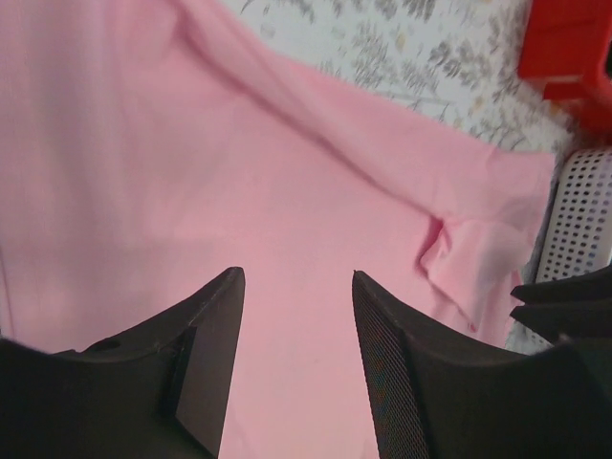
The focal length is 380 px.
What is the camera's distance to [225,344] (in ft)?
0.382

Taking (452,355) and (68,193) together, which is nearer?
(452,355)

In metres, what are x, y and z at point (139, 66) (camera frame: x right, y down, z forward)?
(-0.076, -0.079, 0.176)

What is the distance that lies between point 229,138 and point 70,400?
183mm

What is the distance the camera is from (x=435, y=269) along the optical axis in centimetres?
36.6

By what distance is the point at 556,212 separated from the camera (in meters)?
0.530

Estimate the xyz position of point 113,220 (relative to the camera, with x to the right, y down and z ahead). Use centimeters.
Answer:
(-9.1, -0.6, 18.4)

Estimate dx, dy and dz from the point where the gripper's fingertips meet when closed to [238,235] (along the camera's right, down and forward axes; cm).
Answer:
(-3.5, -1.6, 8.0)

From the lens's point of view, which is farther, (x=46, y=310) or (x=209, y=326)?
(x=46, y=310)

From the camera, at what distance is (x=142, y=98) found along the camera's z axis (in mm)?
180

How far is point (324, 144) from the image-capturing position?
0.256 metres

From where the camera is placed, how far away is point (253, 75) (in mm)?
213

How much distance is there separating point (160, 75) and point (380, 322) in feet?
0.525

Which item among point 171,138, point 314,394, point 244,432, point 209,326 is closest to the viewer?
point 209,326

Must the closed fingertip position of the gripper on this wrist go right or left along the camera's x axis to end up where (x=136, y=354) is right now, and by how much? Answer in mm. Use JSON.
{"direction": "left", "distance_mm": 27}

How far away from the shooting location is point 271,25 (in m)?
0.213

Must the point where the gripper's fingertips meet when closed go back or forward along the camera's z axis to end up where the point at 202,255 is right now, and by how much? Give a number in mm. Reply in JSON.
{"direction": "forward", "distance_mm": 68}

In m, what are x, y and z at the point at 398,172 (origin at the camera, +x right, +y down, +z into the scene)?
(0.083, -0.050, 0.311)

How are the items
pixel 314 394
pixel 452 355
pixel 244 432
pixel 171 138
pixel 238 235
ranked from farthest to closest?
1. pixel 314 394
2. pixel 244 432
3. pixel 238 235
4. pixel 171 138
5. pixel 452 355

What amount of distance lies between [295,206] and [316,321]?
0.311 feet

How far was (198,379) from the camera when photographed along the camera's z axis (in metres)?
0.087

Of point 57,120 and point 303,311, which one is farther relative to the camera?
point 303,311

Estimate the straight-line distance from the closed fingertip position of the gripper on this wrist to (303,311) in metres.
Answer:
0.134

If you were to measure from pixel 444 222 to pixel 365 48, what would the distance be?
181 mm

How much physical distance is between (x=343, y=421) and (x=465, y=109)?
0.311 metres

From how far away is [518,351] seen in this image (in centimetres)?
59.1

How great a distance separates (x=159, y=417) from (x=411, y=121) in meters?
0.297
